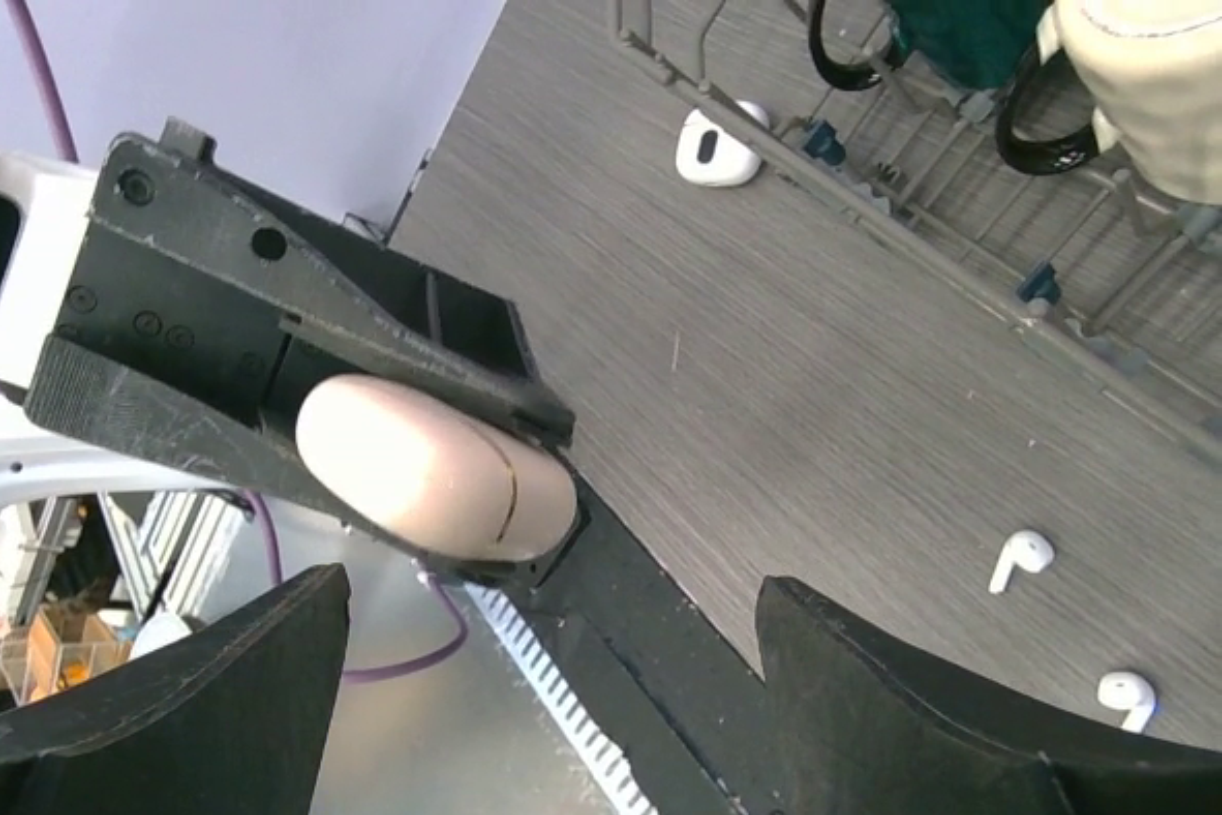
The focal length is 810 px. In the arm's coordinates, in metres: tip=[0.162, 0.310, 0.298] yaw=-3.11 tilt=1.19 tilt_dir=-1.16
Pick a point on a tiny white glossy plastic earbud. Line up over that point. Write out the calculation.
Tiny white glossy plastic earbud: pixel (1123, 691)
Spot straight below the gripper: (992, 616)
Gap right in the picture ~ 0.047 m
Gap up in the picture ~ -0.030 m
Picture right, in the arm's axes = (cos(yaw), sin(yaw)) = (cos(-3.11), sin(-3.11)) = (-1.000, -0.032)
Picture up, in the arm's axes = (-sin(yaw), cos(yaw)) = (0.032, -1.000)
Move = gap right * picture right + gap up * picture up = 0.047 * (-1.000, -0.032) + (-0.030) * (0.032, -1.000) = (-0.048, 0.028) m
Target = tip + move = (0.162, 0.310) + (-0.048, 0.028) = (0.114, 0.338) m
Length of the move = sqrt((-0.048)**2 + 0.028**2) = 0.056 m
Already lined up (within 0.02 m)? 0.056 >= 0.02, so no
